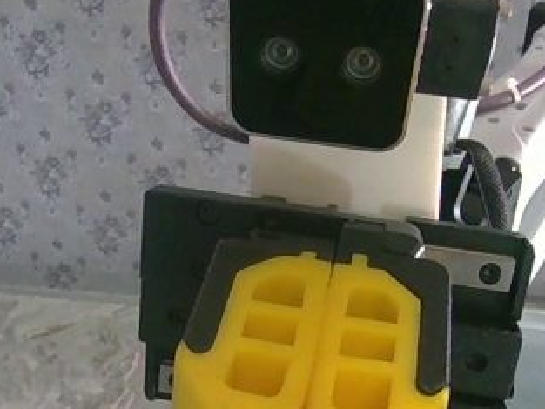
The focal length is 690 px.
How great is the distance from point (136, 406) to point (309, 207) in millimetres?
455

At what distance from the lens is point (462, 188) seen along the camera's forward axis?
272 mm

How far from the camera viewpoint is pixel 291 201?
183mm

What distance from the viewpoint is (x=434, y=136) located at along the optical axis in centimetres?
16.6

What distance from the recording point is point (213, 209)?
17.0 centimetres

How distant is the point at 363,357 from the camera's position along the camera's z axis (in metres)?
0.131

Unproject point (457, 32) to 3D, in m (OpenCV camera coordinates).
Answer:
(0.040, -0.037, 0.149)

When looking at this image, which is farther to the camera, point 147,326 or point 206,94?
point 206,94

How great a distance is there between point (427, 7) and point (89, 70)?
0.597 meters

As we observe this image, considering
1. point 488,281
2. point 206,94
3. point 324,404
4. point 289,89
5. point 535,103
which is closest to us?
point 324,404

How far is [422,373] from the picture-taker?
12.2 centimetres

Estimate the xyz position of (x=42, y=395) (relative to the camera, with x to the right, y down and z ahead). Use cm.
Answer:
(-19.6, 16.4, 58.0)

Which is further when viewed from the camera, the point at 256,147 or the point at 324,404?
the point at 256,147

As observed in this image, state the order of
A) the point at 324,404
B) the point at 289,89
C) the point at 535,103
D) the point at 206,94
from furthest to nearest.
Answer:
1. the point at 206,94
2. the point at 535,103
3. the point at 289,89
4. the point at 324,404

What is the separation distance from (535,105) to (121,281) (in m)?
0.547

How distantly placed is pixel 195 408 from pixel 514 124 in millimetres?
291

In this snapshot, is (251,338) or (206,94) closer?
(251,338)

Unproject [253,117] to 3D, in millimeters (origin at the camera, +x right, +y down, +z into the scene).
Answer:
(-4, -19, 158)

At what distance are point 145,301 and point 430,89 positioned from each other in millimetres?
90

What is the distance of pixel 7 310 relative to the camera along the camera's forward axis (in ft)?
2.244

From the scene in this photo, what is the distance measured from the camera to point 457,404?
6.75 inches

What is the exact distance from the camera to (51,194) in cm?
75.3
